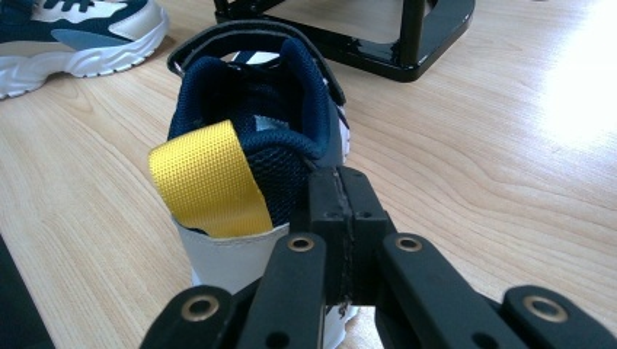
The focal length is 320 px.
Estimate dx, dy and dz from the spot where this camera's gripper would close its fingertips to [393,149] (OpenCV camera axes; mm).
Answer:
(51, -24, 107)

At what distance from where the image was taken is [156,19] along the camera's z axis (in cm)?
33.9

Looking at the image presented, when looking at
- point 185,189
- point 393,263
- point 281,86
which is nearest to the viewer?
point 393,263

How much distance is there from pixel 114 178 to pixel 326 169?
0.194 metres

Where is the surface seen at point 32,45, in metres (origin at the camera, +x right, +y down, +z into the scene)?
(-0.269, -0.125, 0.308)

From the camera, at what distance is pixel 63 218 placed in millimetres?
213

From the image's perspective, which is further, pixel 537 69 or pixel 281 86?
pixel 537 69

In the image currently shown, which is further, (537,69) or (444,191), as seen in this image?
(537,69)

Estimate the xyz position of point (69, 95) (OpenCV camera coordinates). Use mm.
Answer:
(-244, -80, 321)

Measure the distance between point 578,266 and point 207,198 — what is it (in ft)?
0.581

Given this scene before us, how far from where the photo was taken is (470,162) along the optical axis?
20.4 cm

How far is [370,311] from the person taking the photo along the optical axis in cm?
15.0

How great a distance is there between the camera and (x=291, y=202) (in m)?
0.101

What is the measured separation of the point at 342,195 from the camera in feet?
0.295

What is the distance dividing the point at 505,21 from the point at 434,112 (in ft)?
0.555

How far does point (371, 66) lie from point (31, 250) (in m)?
0.284

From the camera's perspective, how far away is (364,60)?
0.281 meters

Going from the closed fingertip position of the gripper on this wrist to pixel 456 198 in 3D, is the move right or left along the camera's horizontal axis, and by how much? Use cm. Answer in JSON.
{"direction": "right", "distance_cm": 8.0}

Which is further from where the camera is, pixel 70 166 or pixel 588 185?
pixel 70 166

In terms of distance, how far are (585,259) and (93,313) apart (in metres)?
0.254

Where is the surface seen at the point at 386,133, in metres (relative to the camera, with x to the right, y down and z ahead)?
(0.057, -0.030, 0.231)

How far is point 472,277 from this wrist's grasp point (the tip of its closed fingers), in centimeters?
9.6

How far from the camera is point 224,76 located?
0.455ft

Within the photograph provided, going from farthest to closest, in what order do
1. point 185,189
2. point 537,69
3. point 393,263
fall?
point 537,69 → point 185,189 → point 393,263

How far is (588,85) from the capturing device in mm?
239

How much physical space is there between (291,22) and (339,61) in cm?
8.6

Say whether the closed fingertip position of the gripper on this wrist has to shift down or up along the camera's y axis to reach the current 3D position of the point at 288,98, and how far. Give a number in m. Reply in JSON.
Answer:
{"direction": "up", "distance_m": 0.042}
